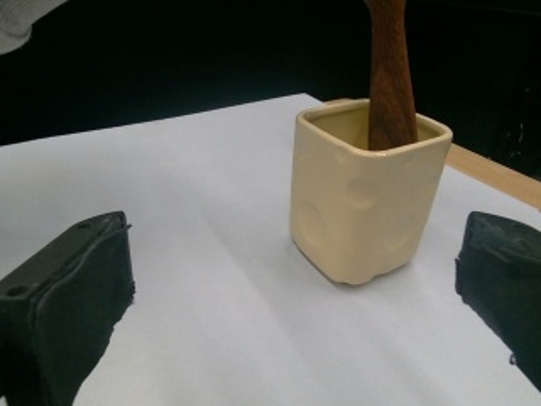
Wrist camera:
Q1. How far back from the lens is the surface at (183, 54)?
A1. 31.0 inches

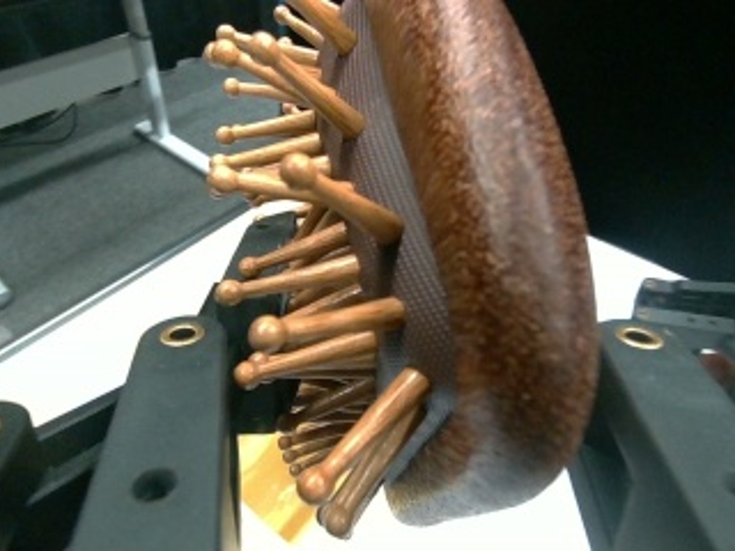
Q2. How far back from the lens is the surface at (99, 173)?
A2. 65.1 inches

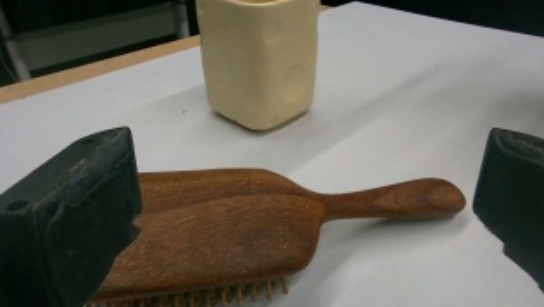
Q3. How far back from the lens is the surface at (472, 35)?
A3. 22.2 inches

